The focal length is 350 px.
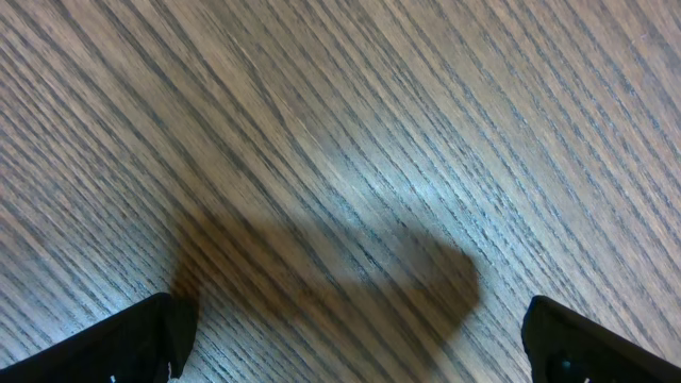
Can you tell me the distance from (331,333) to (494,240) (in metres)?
0.059

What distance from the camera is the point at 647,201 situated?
0.388 ft

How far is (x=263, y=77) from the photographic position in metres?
0.095

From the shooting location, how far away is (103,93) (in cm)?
8.9

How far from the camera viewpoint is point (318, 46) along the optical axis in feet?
0.318

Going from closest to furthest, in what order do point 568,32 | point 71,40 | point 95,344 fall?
point 95,344
point 71,40
point 568,32

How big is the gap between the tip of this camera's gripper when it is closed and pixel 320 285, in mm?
11

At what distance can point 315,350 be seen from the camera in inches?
4.08

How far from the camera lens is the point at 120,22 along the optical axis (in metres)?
0.089

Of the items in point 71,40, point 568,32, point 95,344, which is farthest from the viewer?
point 568,32

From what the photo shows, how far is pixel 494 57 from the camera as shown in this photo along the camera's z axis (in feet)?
0.347

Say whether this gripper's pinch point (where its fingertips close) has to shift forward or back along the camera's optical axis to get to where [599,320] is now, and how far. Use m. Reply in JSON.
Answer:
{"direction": "forward", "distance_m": 0.024}

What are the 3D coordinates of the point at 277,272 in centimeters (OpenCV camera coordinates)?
(-1.9, 2.3, 10.0)

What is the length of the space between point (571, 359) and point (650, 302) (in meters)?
0.077

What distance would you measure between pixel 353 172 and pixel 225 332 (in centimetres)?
5.9

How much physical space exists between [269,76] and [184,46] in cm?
2.3

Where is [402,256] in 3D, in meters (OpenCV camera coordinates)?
(0.019, 0.020, 0.106)

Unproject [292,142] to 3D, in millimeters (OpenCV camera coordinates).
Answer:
(-14, -14, 98)

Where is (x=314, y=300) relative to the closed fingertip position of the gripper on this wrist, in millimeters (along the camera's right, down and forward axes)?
(-7, -2, 7)

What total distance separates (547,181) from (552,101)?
0.084 ft

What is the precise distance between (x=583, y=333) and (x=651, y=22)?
0.359ft

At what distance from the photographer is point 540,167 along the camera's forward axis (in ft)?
0.364

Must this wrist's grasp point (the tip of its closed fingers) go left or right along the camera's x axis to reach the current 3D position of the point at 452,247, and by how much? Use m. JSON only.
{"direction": "right", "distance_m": 0.036}

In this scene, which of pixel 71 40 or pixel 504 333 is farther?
pixel 504 333

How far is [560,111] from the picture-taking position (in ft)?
0.363

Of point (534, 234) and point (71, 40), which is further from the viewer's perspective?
point (534, 234)

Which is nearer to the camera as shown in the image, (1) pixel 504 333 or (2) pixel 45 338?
(2) pixel 45 338
